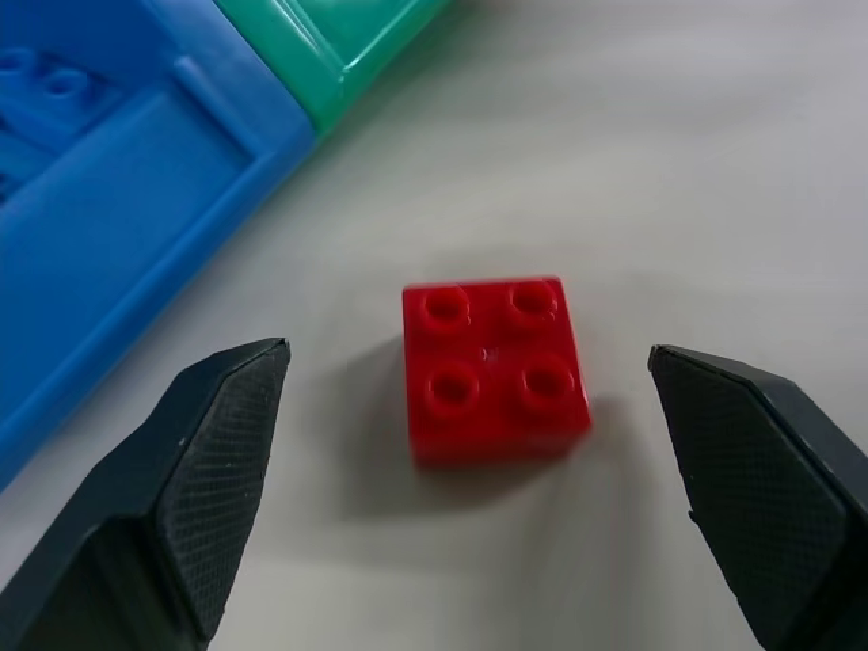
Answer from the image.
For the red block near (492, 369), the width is 3.2 centimeters.
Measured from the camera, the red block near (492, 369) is 10.1 centimeters away.
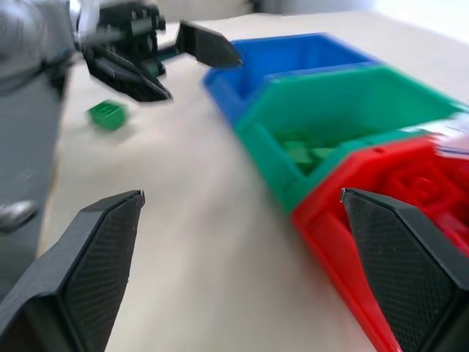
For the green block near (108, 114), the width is 4.4 centimeters.
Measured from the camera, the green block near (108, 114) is 34.3 centimeters away.
